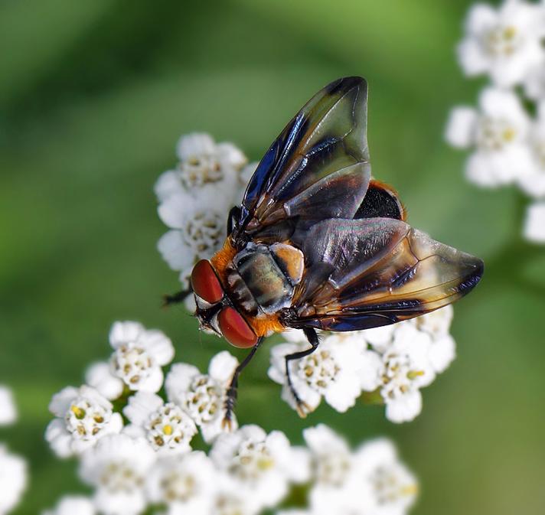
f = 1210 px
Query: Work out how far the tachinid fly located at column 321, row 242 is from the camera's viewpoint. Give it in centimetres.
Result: 4.6 centimetres.
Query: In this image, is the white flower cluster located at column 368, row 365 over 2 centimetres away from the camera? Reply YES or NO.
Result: YES.
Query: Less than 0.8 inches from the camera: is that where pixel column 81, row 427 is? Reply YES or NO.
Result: NO.
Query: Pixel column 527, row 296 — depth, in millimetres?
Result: 53 millimetres.
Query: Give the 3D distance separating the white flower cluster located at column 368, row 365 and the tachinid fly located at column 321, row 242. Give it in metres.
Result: 0.006 metres.
